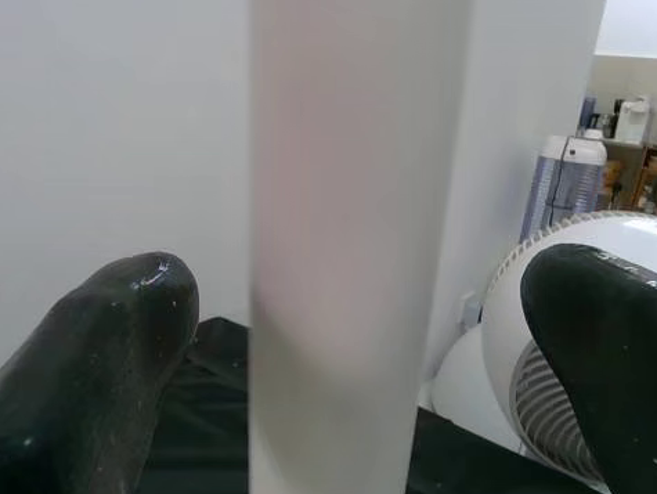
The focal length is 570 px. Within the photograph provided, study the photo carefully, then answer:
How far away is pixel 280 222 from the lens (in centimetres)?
8.2

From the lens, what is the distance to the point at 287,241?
0.08 metres

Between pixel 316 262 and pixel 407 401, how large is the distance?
0.126 ft

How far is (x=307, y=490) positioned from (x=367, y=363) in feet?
0.10

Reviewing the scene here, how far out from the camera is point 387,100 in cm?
7.1

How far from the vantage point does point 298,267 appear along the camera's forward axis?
0.08m

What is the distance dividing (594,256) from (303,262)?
1.84 inches

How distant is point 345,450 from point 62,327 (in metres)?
0.06

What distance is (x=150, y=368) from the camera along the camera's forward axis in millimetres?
81

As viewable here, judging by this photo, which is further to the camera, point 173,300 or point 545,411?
point 545,411

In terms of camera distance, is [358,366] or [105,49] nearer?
[358,366]

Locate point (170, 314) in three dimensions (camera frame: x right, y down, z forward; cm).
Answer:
(-2.5, 1.1, 9.0)

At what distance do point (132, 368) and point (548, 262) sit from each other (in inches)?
2.71

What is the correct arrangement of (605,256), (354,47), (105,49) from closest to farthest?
(354,47)
(605,256)
(105,49)

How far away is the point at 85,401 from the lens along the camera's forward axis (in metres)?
0.06

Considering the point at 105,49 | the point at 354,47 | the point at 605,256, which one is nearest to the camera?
the point at 354,47

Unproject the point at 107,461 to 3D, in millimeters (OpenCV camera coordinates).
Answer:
(-25, 24, 64)

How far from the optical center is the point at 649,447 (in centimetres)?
7.1

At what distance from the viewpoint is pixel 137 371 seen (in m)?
0.07

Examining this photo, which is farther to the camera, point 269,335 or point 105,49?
point 105,49

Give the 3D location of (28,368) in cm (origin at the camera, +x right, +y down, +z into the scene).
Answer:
(-3.3, 1.3, 6.1)

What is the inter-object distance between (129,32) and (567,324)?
0.47 m

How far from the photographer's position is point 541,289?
0.10 meters
